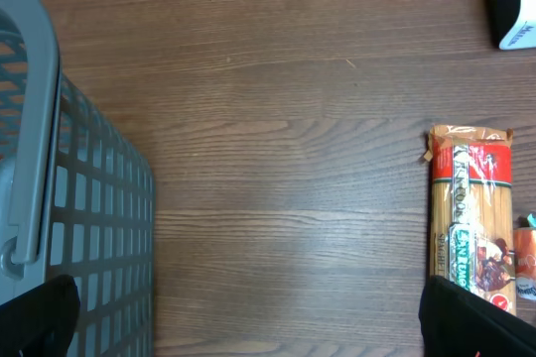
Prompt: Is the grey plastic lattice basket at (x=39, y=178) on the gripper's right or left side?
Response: Left

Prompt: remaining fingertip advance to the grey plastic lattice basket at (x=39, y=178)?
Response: About 0.072 m

